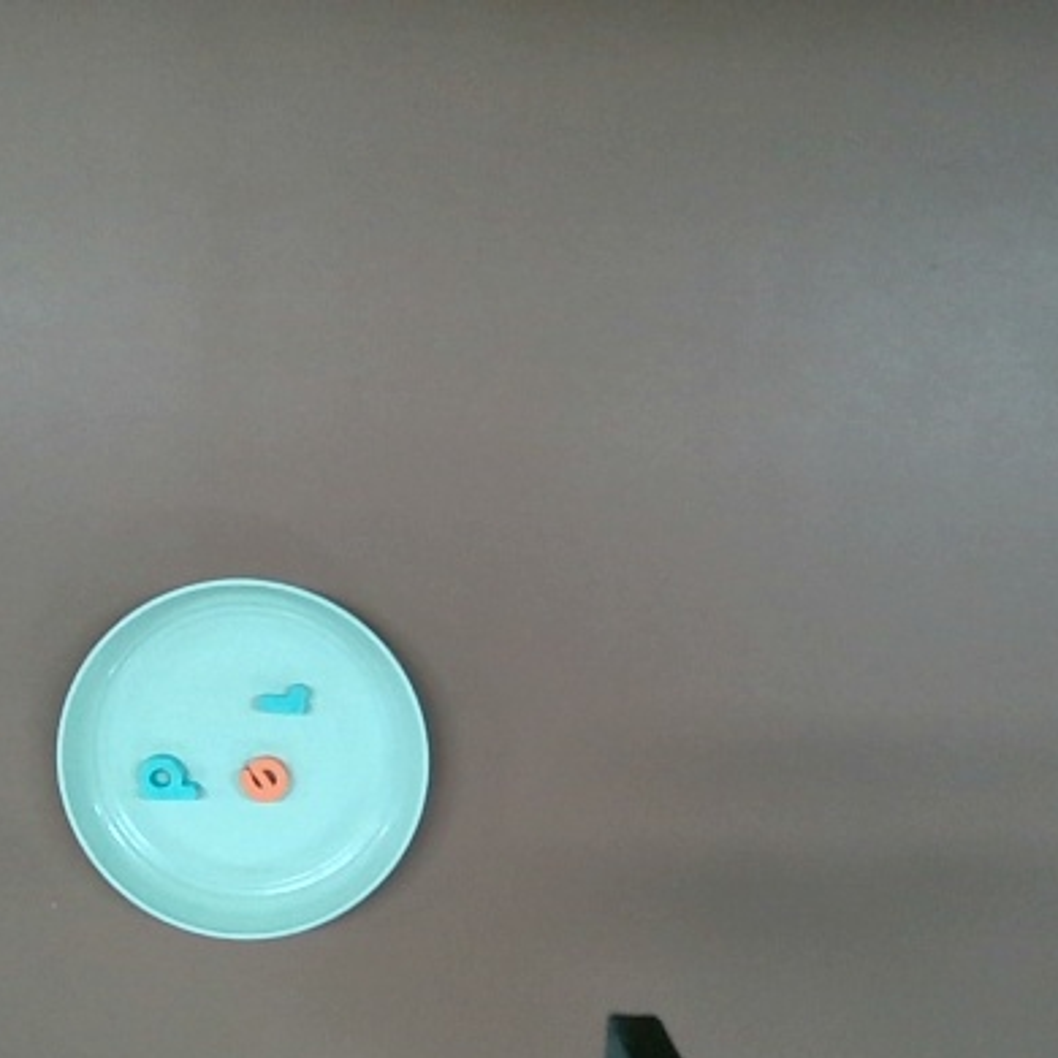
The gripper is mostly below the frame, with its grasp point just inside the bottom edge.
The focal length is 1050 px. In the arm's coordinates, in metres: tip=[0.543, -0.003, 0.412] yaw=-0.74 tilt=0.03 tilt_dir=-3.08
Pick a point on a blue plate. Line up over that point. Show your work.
Blue plate: at (240, 739)
Going straight down, the gripper lands at: (366, 661)
Error right in the picture ≈ -0.069 m
Error up in the picture ≈ -0.044 m
Picture right, in the arm's axes = (cos(yaw), sin(yaw)) = (cos(-0.74), sin(-0.74)) = (0.738, -0.674)
Picture up, in the arm's axes = (-sin(yaw), cos(yaw)) = (0.674, 0.738)
Move = error right × picture right + error up × picture up = -0.069 × (0.738, -0.674) + (-0.044) × (0.674, 0.738) = (-0.081, 0.014) m
New position = tip + move = (0.543, -0.003) + (-0.081, 0.014) = (0.462, 0.011) m
Distance to move = √((-0.081)² + 0.014²) = 0.082 m
Lined up before the move (within 0.02 m)? 0.082 ≥ 0.02, so no
